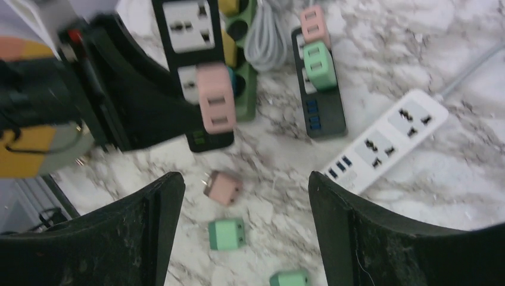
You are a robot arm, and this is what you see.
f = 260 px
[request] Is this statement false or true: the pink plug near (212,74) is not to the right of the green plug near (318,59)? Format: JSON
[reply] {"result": "true"}
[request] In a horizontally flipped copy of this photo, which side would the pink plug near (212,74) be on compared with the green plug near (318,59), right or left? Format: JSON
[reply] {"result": "right"}
